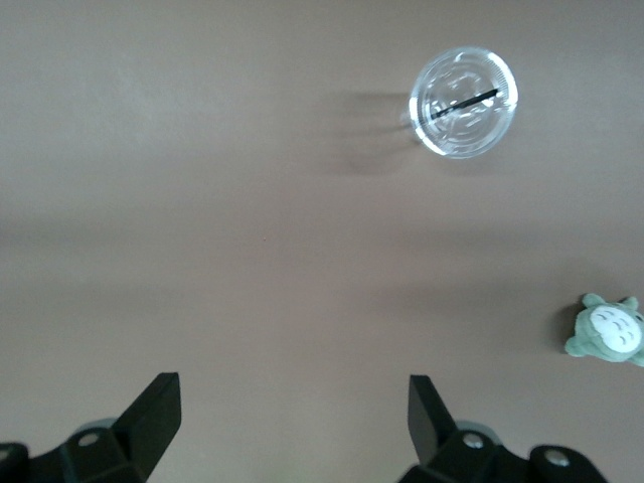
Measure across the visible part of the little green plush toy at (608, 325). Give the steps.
Physical size ≈ 7.4 cm
Edge pixels: (604, 359), (611, 303)
Size in pixels = √((611 − 604)² + (359 − 303)²) = 56 px
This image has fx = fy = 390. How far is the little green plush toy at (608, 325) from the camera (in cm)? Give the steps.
Distance = focal length × physical size ÷ size in pixels = 390 × 7.4 ÷ 56 = 51.5 cm
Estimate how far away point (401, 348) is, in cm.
56.9
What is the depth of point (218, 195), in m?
0.517
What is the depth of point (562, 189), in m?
0.516
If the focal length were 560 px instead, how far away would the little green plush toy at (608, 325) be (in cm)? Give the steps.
Distance = focal length × physical size ÷ size in pixels = 560 × 7.4 ÷ 56 = 74.0 cm
